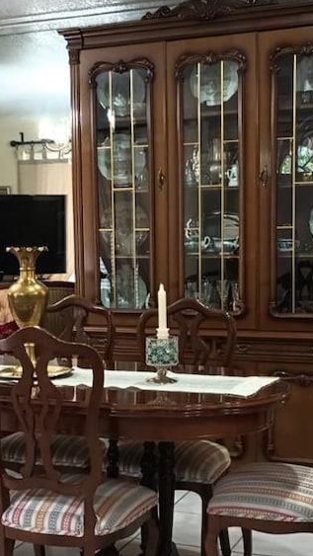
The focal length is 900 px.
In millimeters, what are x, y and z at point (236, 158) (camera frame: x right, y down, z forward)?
(383, -571, 4437)

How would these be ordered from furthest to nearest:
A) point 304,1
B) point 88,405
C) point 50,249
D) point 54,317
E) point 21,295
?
point 50,249 → point 54,317 → point 304,1 → point 21,295 → point 88,405

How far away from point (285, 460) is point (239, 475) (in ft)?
4.84

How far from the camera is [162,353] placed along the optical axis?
2916 millimetres

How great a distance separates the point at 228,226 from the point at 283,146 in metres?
0.45

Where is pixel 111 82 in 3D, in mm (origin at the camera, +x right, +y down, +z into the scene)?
(-231, -976, 4607)

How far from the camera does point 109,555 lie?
9.70 ft

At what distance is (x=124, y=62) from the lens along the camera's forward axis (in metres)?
4.55

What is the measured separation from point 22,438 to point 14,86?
451cm

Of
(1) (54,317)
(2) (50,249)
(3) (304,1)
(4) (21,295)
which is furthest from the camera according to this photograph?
(2) (50,249)

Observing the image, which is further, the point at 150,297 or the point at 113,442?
the point at 150,297

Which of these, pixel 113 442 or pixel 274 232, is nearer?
pixel 113 442

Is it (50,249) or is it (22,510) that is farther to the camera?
(50,249)

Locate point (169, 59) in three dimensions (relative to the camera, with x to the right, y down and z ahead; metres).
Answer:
(0.06, -1.05, 4.48)

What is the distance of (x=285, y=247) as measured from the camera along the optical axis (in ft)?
14.3

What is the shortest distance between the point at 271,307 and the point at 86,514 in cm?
209

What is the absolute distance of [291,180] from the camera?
171 inches

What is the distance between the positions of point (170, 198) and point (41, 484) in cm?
226

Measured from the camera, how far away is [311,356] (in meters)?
4.25

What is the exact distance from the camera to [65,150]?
869 centimetres

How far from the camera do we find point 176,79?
448 centimetres

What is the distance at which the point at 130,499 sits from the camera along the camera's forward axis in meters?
2.64

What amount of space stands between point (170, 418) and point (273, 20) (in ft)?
7.85
